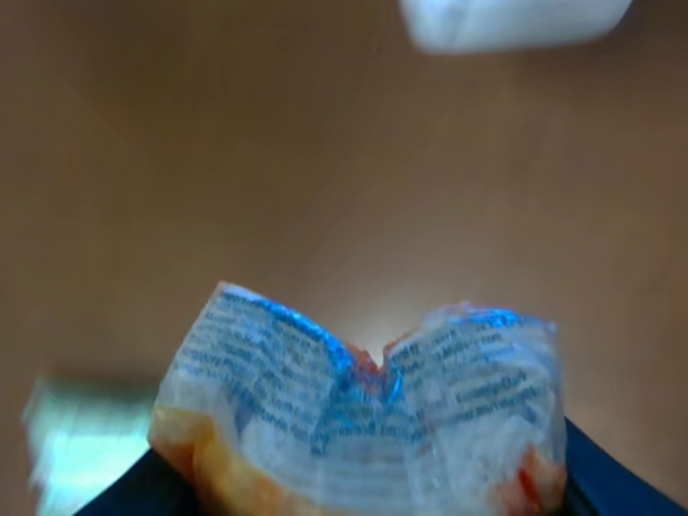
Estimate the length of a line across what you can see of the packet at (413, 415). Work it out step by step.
Physical span ≈ 5.3 cm
Edge pixels: (160, 392), (565, 429)
Apparent span = √((565 − 160)² + (429 − 392)²) = 407 px
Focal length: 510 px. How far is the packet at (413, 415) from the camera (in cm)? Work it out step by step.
Distance from the camera = focal length × physical span / apparent span = 510 × 5.3 / 407 = 6.6 cm
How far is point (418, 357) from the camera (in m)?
0.07
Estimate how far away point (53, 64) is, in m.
0.31
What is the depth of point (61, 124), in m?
0.32
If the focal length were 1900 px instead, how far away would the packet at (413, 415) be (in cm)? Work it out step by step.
Distance from the camera = focal length × physical span / apparent span = 1900 × 5.3 / 407 = 24.7 cm
